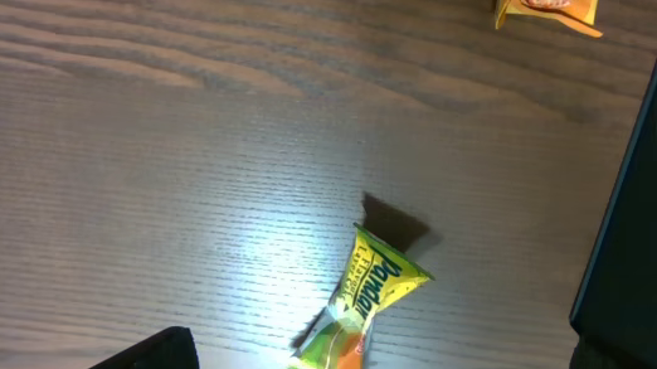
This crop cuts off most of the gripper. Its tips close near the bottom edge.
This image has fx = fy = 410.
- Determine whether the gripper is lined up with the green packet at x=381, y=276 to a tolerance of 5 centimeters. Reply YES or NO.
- NO
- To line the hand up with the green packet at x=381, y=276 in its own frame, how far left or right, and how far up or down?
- To line the gripper up with the green packet at x=381, y=276 in its own frame, it should move 0.1 centimeters to the right and 6.8 centimeters down.
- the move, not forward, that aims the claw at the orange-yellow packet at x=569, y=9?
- Lining the jaws up with the orange-yellow packet at x=569, y=9 requires a translation of 9.9 centimeters to the right and 7.2 centimeters up.
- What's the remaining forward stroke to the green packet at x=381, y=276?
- Ignoring sideways offset, the green packet at x=381, y=276 is ahead of the fingertips along the approach axis by 12.5 centimeters.
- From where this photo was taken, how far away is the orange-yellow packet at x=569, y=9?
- The distance from the camera to the orange-yellow packet at x=569, y=9 is 21.1 centimeters.
